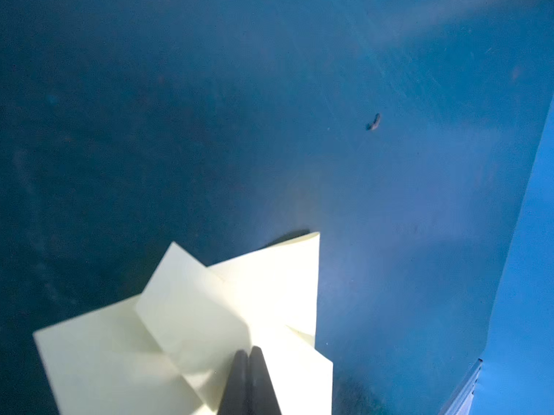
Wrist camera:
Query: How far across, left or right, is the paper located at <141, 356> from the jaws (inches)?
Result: 1.2 left
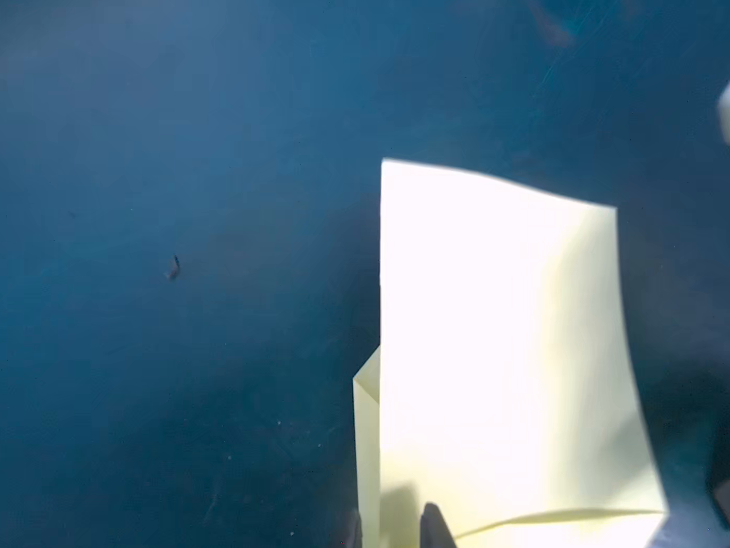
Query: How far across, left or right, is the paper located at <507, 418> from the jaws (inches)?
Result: 1.6 right
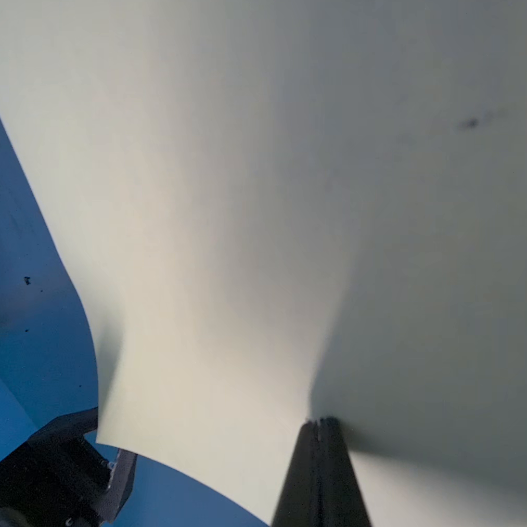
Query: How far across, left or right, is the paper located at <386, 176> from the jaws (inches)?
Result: 0.5 right
